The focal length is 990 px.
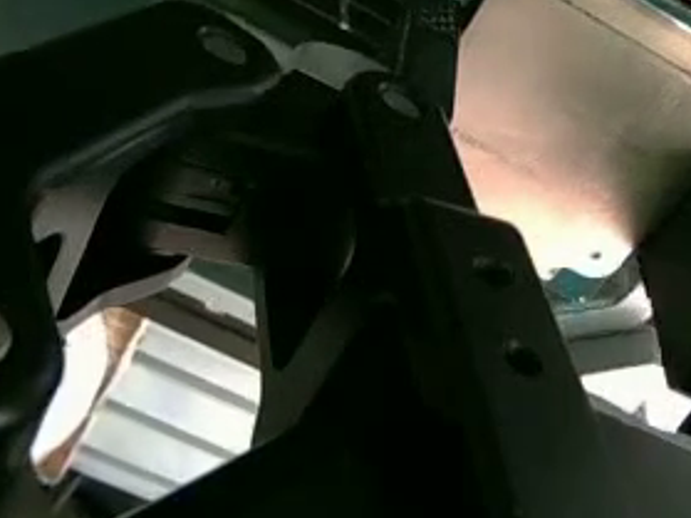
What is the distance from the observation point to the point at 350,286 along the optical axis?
0.10 metres

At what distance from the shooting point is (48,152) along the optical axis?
3.37 inches

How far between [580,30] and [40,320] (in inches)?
3.40

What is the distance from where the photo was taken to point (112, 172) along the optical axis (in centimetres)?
9.3

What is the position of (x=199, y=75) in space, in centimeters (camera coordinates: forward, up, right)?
(10.2, 1.9, -1.5)

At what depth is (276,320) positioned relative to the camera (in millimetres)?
109

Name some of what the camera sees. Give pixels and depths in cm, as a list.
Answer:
- cpu (590, 117): 13.8 cm

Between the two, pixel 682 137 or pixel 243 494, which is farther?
pixel 682 137

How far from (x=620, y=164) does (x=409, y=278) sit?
6.9cm

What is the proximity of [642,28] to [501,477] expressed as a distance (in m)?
0.08

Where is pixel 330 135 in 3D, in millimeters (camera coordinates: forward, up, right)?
(108, 14, -1)

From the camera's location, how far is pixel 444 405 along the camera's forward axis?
0.246 feet

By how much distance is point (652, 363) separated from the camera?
248 mm

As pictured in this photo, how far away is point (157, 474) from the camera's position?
0.56 metres

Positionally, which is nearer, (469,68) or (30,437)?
(30,437)

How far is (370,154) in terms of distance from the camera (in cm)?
9.9

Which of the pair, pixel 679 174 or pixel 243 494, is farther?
pixel 679 174

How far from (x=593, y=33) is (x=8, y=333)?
90 mm
